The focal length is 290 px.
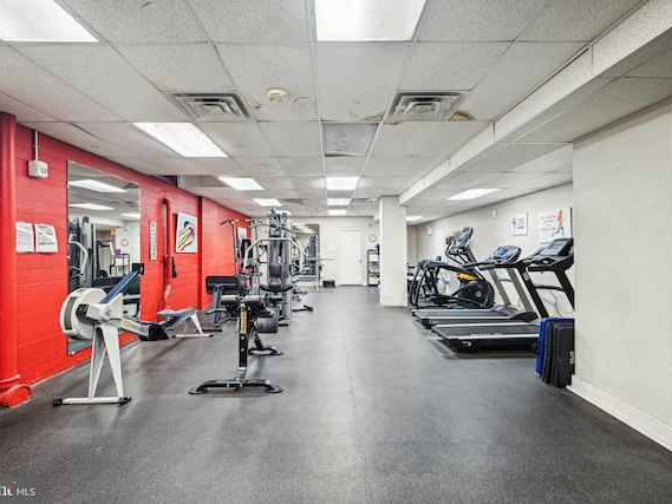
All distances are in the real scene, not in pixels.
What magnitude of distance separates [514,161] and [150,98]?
375 cm

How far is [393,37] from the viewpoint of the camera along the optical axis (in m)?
1.66

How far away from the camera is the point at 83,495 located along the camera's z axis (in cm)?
150

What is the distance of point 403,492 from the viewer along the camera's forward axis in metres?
1.50

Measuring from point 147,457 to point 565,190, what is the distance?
6.20 m

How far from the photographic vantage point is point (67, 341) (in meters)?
3.07

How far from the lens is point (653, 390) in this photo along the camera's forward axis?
194cm

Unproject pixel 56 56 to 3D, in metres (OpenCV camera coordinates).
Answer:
(-1.68, -1.18, 1.76)

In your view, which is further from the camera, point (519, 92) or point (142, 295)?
point (142, 295)

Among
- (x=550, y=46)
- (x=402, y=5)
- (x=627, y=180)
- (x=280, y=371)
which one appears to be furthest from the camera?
(x=280, y=371)

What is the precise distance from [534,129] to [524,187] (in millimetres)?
2975

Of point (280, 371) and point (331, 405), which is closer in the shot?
point (331, 405)

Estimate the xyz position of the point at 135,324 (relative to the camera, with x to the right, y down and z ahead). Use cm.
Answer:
(-183, 66, 267)

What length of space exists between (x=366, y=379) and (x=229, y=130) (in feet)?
9.08

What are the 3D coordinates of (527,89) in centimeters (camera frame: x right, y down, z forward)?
(143, -121, 218)

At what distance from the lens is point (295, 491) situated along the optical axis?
59.4 inches

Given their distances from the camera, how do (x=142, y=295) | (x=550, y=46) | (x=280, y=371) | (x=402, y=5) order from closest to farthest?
(x=402, y=5), (x=550, y=46), (x=280, y=371), (x=142, y=295)

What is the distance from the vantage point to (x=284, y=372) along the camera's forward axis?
3018 mm

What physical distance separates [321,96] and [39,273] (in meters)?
3.03

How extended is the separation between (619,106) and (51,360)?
5.26 metres

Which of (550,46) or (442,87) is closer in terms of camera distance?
(550,46)

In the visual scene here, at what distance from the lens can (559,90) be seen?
1.98 meters

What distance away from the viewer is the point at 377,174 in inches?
180
